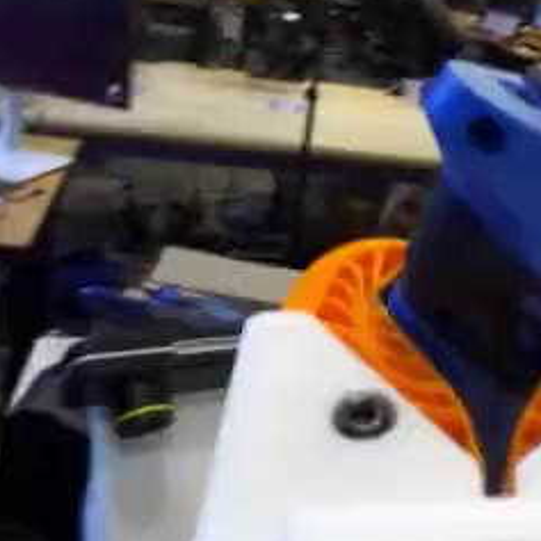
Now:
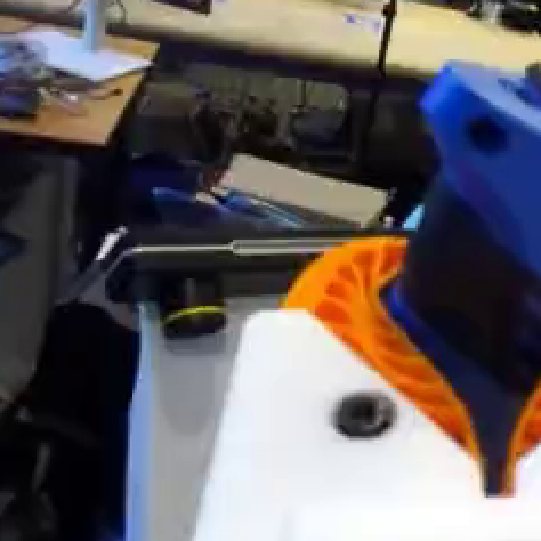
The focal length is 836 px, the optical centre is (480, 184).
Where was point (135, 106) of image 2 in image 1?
[58, 204]
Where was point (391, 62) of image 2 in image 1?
[317, 144]
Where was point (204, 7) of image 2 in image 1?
[123, 102]
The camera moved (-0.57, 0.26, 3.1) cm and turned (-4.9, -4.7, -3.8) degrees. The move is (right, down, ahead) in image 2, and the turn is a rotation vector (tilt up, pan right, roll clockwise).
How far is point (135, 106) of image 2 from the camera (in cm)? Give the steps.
Match in image 1: (58, 204)
Lens distortion: small
Corrected for the turn = (58, 204) rotated by (4.9, 4.7, 3.8) degrees = (142, 108)
Shift in x = 142 - 135 = 7 px, too small to triangulate
Depth by eye ~ 133.6 cm
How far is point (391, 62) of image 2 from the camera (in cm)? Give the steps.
Match in image 1: (317, 144)
Lens distortion: small
Corrected for the turn = (317, 144) rotated by (4.9, 4.7, 3.8) degrees = (392, 64)
Shift in y = 64 - 62 = 2 px, too small to triangulate
Depth by eye ~ 179.2 cm
